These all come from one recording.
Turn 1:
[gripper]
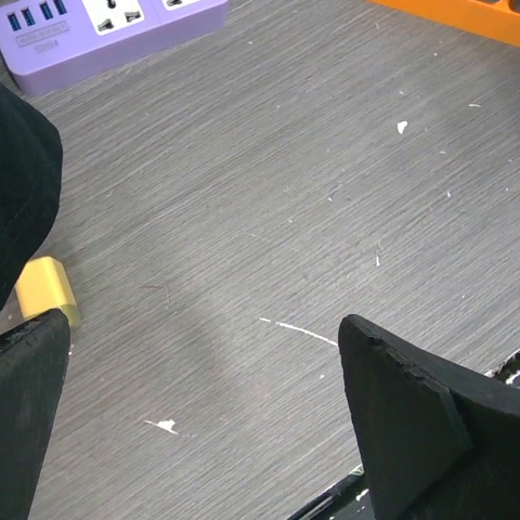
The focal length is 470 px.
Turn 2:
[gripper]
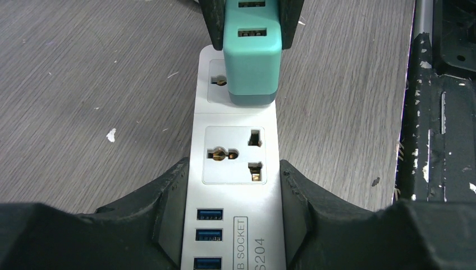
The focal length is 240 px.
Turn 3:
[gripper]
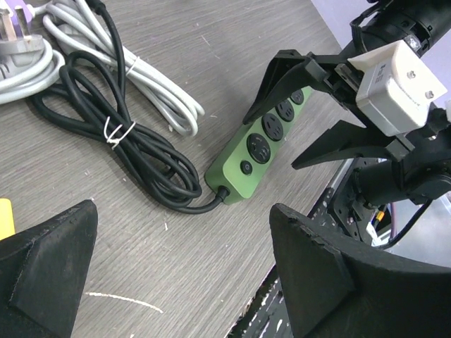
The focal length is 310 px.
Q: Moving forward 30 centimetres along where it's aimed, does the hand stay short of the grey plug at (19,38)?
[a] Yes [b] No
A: b
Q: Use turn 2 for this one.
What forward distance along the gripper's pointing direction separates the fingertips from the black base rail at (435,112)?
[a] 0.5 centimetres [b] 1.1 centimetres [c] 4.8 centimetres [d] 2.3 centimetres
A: c
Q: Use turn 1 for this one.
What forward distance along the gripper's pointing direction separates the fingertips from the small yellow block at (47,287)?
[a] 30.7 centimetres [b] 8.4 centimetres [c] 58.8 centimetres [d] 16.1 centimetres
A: b
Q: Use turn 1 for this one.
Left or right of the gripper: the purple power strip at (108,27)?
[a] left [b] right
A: a
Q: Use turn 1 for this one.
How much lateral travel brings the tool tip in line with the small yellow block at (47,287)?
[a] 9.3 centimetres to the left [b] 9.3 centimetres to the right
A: a
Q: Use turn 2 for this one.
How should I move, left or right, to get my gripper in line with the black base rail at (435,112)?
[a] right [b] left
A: a
